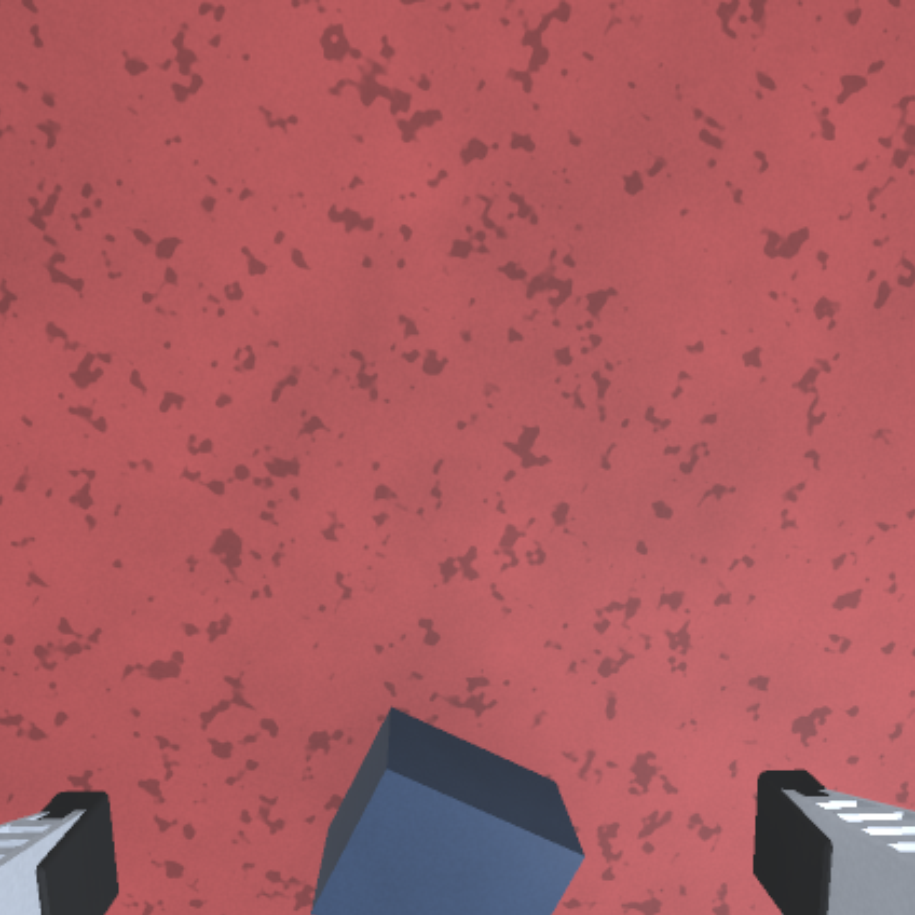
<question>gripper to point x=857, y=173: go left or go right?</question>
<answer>right</answer>
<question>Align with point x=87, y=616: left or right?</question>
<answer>left</answer>
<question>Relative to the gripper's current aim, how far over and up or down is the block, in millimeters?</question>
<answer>right by 2 millimetres, down by 3 millimetres</answer>
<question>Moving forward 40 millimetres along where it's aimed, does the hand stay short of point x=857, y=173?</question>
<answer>no</answer>
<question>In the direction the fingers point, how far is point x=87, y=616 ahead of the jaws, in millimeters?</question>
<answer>20 millimetres</answer>
